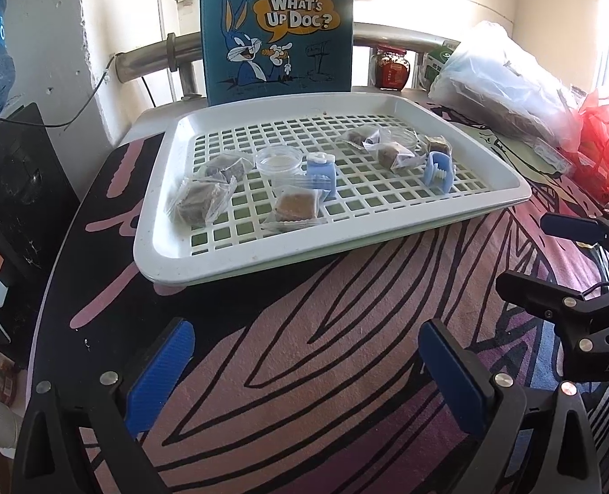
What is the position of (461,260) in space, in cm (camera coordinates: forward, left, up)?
(17.2, -11.2, -1.0)

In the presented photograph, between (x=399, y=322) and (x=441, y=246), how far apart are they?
0.243ft

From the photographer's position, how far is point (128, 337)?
13.0 centimetres

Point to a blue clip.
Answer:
(322, 173)

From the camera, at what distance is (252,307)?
150 millimetres

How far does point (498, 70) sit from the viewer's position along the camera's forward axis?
31.3 cm

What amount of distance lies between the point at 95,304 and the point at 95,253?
0.169 feet

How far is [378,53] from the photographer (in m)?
0.458

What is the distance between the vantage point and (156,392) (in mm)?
75

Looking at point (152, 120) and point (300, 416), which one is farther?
point (152, 120)

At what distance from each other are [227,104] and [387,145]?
197 millimetres

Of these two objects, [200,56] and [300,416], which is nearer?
[300,416]

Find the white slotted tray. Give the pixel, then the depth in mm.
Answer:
(179, 264), 124 mm

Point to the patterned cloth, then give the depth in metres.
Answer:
[303, 344], 0.135 metres

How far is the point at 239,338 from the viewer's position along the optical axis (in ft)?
0.448

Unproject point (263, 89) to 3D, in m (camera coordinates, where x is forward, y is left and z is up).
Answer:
(0.400, 0.069, 0.264)

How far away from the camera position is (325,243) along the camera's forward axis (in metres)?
0.131

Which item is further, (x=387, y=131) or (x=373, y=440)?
(x=387, y=131)

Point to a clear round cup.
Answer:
[279,162]

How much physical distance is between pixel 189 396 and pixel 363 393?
85mm

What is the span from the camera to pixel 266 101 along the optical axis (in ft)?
0.969
